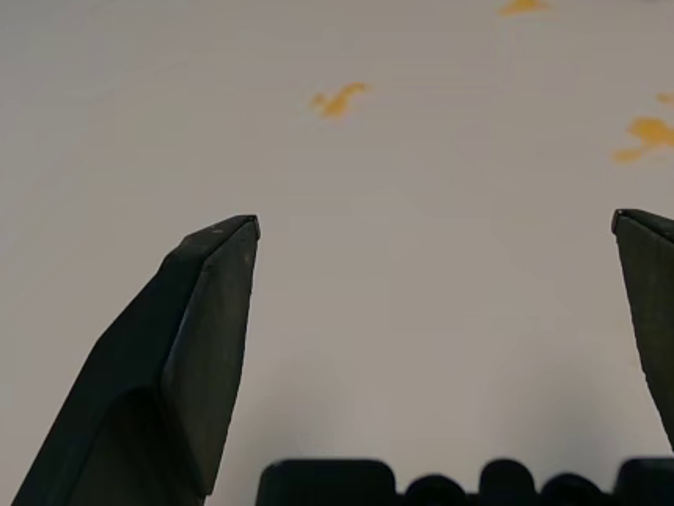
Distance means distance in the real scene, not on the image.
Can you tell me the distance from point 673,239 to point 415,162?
17.8cm

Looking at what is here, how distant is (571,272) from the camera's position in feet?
0.709

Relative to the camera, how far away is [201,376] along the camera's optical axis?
9.7 cm

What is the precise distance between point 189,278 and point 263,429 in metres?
0.109

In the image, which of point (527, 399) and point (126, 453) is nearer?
point (126, 453)

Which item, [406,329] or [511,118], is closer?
[406,329]

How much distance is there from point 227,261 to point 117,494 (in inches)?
1.67

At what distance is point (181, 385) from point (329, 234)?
167 millimetres

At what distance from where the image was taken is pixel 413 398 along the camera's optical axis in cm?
19.3

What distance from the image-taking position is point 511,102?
30.2 centimetres

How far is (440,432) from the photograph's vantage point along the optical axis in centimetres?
18.3

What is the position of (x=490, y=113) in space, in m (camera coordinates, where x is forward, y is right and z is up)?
(0.298, 0.076, 0.069)

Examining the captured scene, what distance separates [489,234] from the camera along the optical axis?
23.7 centimetres

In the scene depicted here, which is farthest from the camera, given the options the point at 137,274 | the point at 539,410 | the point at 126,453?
the point at 137,274

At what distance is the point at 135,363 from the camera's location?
0.085 metres

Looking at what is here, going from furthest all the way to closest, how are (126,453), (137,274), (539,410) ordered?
(137,274) > (539,410) > (126,453)

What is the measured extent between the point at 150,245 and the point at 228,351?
0.168 metres

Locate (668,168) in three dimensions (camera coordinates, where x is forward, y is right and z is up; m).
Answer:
(0.247, 0.139, 0.035)

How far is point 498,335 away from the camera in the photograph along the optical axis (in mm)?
203

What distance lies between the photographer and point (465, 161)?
0.899 ft

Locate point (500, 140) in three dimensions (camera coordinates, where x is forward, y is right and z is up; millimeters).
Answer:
(282, 76, 52)

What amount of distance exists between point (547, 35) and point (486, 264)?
192mm
